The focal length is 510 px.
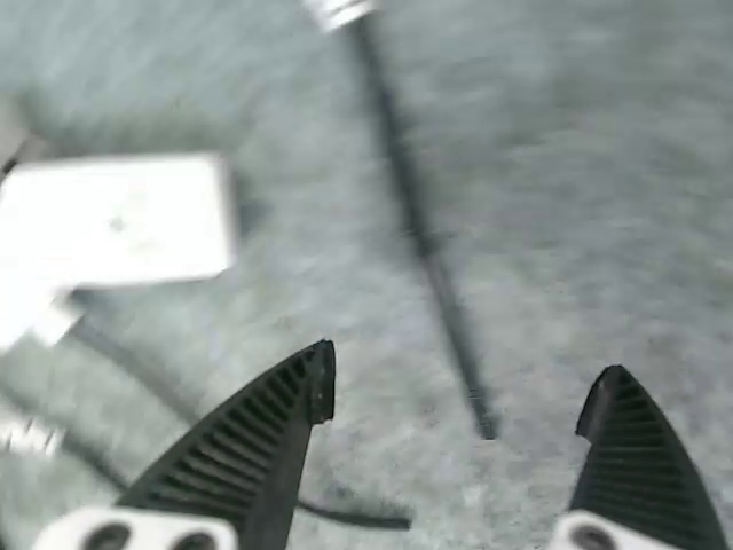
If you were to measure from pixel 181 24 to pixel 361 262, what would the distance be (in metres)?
0.073

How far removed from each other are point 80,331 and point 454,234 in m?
0.109

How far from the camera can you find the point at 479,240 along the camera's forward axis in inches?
5.43

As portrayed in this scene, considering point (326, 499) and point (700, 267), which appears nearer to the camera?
point (700, 267)

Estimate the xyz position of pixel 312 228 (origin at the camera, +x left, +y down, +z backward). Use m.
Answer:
(0.017, -0.013, -0.138)

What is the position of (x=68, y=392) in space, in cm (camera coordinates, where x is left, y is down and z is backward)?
(9.2, 3.5, -15.4)

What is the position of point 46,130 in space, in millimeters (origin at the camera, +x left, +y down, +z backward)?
(85, -37, -133)

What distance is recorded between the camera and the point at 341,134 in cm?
13.1

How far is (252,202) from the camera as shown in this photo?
0.136 m

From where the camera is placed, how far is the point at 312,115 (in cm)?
13.0

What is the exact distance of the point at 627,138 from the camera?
0.424 ft

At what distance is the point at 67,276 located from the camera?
14.4 centimetres

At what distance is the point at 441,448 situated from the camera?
15.9cm

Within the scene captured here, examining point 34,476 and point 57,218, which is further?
point 34,476

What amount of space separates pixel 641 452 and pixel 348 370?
0.080m

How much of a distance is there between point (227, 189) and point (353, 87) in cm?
4.3

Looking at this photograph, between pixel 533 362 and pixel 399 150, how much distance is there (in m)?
0.071

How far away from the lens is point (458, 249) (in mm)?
139

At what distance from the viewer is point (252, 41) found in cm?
12.5

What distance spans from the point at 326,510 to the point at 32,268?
0.115m
